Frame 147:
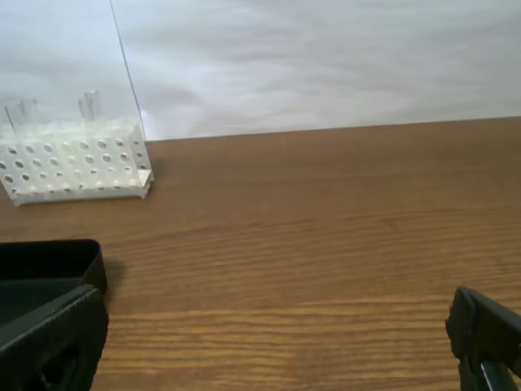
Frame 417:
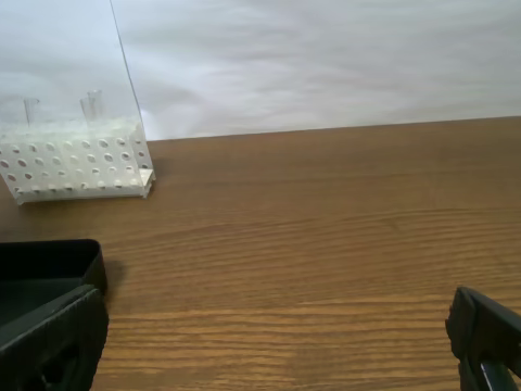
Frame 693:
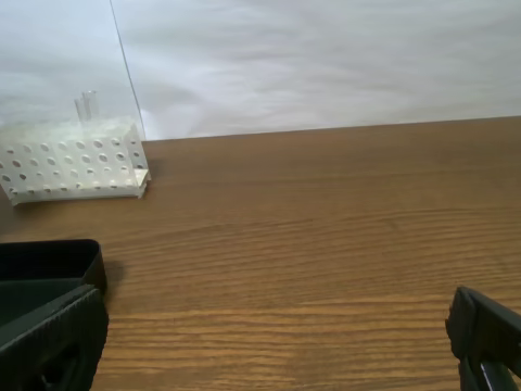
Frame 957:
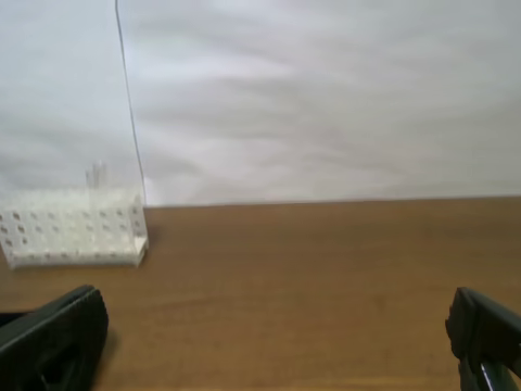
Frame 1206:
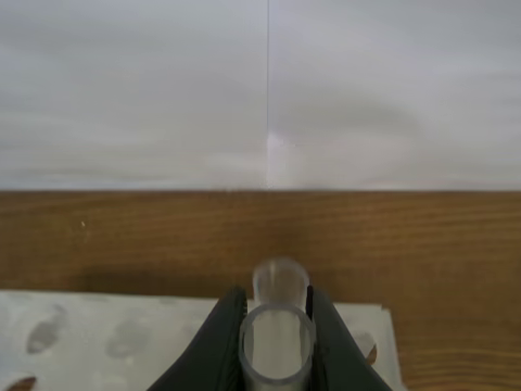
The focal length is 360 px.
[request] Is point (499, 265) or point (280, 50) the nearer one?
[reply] point (280, 50)
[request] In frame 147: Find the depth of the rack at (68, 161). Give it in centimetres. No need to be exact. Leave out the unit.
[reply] 46
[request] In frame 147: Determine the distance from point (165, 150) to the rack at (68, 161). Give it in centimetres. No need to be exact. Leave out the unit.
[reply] 17
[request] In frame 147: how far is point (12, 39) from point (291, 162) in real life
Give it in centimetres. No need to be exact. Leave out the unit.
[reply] 46
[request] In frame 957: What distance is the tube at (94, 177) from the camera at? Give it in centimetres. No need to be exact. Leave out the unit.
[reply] 47
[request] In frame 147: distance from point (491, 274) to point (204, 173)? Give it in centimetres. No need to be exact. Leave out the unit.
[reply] 38
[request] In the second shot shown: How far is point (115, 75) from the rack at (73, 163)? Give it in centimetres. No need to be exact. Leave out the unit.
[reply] 20
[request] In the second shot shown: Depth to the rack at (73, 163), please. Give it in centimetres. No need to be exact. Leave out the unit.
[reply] 46
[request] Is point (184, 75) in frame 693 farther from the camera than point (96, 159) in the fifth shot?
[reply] yes
